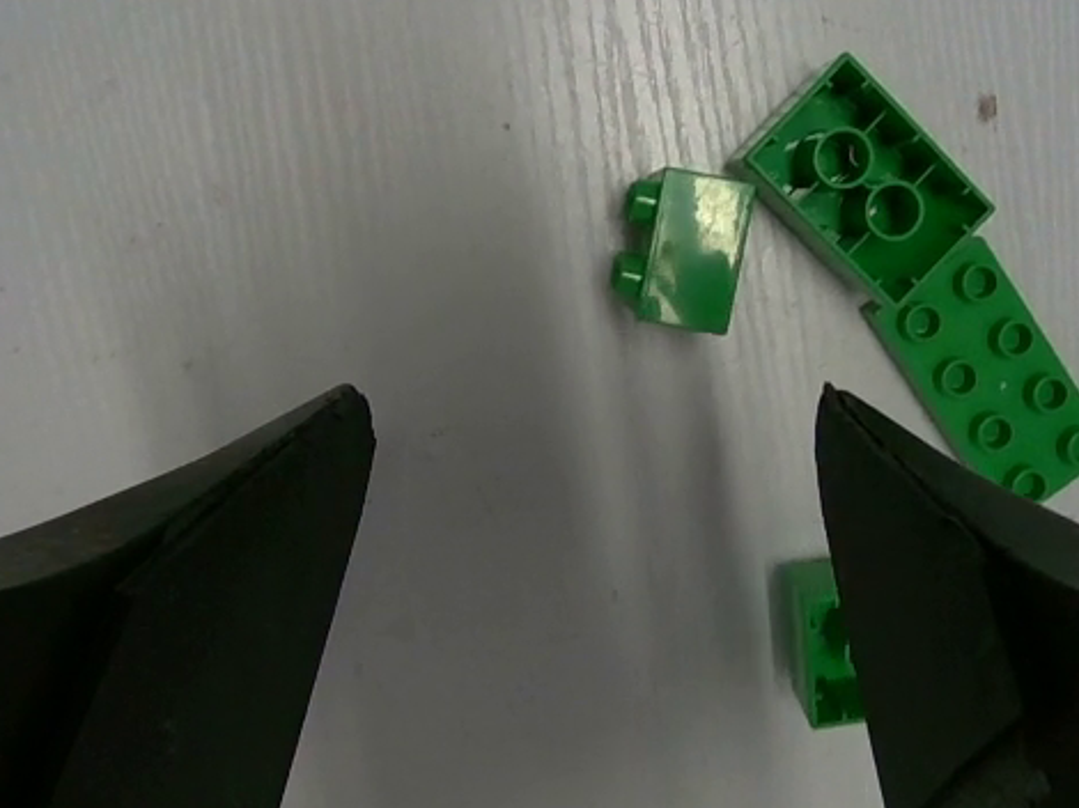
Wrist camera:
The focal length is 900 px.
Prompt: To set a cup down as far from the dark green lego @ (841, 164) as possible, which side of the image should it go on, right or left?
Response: left

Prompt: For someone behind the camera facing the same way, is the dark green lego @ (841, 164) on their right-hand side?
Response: yes

